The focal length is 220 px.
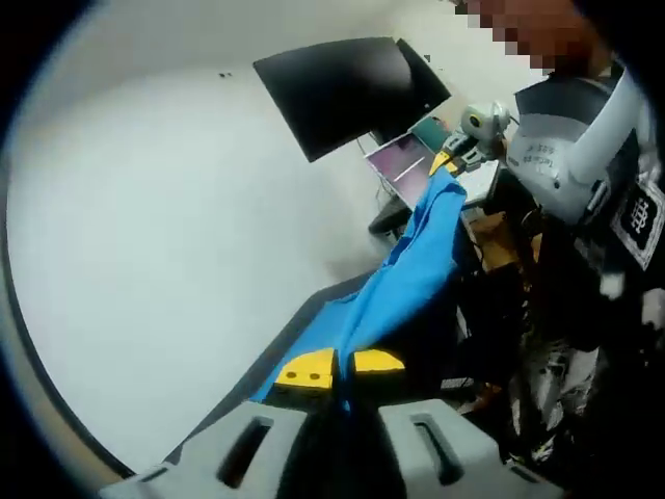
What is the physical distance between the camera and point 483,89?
1.34 meters

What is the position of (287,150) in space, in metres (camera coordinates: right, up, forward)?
(-0.316, 0.628, 1.259)

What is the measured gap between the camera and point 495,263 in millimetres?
1282

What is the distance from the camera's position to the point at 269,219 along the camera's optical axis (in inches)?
40.19

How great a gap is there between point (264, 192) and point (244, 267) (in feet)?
1.34

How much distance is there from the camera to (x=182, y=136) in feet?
2.59

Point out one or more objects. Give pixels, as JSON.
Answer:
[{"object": "blue cloth", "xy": [416, 265]}]

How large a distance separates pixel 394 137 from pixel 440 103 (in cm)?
28.8

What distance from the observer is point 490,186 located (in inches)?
18.32

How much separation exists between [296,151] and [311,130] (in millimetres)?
837

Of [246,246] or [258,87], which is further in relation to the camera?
[258,87]

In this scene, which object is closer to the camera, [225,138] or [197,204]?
[197,204]

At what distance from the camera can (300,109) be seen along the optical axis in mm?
525

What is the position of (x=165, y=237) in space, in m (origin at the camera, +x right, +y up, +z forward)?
(-0.658, 0.049, 0.655)

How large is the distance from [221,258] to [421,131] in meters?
1.00

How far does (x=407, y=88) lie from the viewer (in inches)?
25.94

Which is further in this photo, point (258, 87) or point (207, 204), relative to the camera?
point (258, 87)

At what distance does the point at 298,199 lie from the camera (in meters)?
1.19
